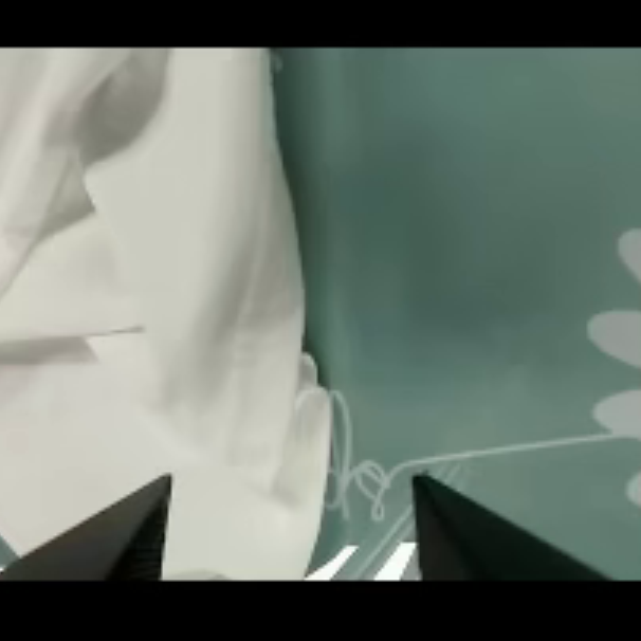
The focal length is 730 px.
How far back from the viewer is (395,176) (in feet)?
0.60

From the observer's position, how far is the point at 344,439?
8.65 inches

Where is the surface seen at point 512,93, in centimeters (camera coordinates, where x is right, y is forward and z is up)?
(4.1, 16.1, 4.8)

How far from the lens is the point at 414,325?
0.19 metres

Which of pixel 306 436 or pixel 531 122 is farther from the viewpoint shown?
pixel 306 436

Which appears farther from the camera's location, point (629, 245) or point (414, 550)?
point (414, 550)

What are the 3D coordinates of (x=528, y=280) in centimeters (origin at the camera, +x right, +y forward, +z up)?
(4.8, 17.1, 0.9)

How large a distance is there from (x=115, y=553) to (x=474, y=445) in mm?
97

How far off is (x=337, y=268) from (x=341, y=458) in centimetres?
6.1

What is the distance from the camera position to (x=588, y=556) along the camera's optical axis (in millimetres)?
187

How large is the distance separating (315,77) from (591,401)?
10.3 cm

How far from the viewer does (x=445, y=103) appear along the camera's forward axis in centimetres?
17.0

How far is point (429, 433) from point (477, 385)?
2.2 cm

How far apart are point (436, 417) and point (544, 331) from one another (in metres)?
0.04

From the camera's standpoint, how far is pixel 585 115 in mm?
154

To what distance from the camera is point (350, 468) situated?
222 millimetres

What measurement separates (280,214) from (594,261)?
0.269 feet

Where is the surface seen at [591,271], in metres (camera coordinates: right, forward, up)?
(0.059, 0.162, 0.011)

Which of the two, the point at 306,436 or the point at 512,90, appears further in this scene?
the point at 306,436

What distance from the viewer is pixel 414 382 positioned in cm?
19.9

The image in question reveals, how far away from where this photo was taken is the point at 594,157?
155 millimetres
